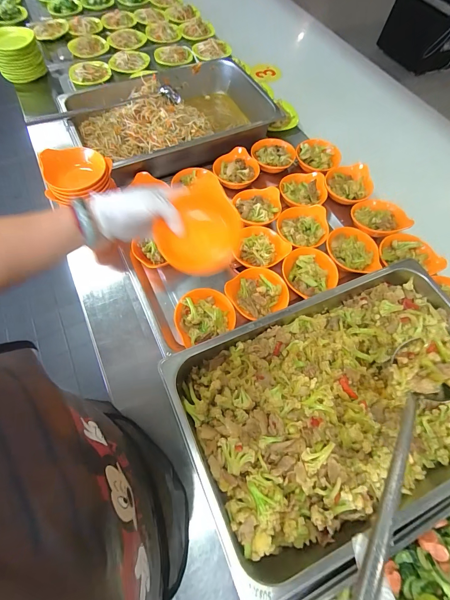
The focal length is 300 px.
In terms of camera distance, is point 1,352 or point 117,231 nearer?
point 1,352

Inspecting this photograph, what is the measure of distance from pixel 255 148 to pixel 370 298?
49.2cm

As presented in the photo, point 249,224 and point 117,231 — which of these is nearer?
point 117,231

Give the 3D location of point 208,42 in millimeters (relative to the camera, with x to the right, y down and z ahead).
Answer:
(-58, -872, 971)

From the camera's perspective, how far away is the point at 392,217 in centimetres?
70.6

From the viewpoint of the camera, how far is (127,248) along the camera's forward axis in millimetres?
642

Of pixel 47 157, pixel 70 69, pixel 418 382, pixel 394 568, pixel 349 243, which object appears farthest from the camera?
pixel 70 69

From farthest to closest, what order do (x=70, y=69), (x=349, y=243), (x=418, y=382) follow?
(x=70, y=69), (x=349, y=243), (x=418, y=382)

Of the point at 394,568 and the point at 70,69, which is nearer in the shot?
the point at 394,568

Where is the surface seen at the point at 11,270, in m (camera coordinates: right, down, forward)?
(-0.264, -0.037, 0.347)

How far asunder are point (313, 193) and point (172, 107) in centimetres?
42.6

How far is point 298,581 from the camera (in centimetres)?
37.3

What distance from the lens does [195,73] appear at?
2.697 ft

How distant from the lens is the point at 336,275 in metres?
0.631

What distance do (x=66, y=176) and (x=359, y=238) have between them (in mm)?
646

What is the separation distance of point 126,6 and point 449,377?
1.520 metres

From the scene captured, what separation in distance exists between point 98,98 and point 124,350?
2.184 feet

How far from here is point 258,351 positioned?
49.7 centimetres

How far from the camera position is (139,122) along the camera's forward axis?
0.719 metres

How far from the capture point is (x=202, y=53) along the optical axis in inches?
37.71

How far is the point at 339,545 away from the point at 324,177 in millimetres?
715

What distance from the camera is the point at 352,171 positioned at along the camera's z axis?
2.453ft

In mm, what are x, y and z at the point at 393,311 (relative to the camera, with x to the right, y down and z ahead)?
(315, 20, 579)
